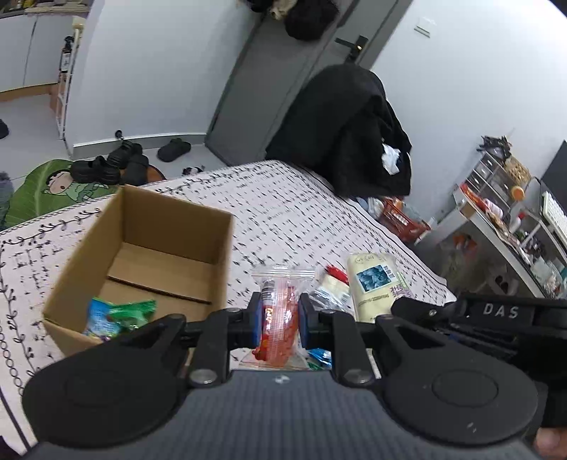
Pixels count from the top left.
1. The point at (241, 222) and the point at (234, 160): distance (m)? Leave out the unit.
1.179
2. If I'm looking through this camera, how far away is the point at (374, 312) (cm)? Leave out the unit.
18.3
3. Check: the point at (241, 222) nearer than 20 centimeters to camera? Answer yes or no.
no
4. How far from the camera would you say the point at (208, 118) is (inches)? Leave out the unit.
59.9
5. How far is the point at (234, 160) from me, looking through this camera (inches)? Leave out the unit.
60.6
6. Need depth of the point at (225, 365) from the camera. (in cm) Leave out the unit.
6.5
